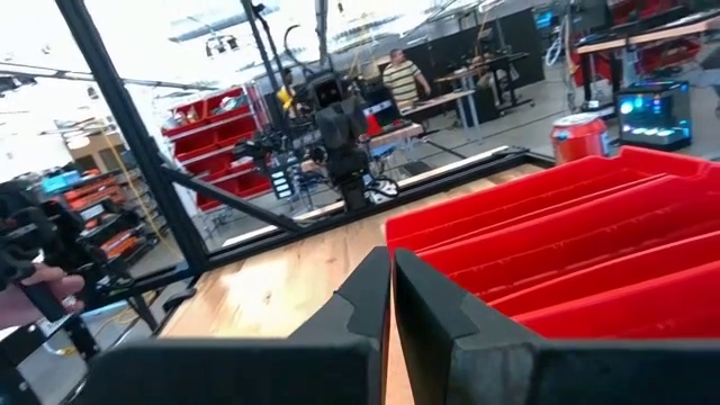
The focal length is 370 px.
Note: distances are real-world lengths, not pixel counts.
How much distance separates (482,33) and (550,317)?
5.531m

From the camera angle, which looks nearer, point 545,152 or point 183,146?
point 545,152

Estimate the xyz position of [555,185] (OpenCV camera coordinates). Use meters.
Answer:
(0.216, -0.018, 0.400)

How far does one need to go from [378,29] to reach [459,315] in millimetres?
5049

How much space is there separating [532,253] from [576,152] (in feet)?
0.821

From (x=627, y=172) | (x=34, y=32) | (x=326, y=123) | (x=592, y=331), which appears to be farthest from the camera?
(x=34, y=32)

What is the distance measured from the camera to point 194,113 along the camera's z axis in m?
4.643

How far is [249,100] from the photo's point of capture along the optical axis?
15.297ft

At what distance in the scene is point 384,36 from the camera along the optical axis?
4.644 meters

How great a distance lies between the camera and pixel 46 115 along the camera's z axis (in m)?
4.101

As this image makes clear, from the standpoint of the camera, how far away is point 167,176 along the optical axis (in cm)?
72.8

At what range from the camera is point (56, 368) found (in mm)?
2897

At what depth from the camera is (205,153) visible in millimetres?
4873

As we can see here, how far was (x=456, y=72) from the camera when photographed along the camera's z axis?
5.004m

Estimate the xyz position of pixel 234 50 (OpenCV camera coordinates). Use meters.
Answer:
(-1.544, -1.877, 4.517)

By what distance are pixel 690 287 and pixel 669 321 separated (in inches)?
0.89

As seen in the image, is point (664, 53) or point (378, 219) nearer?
point (378, 219)
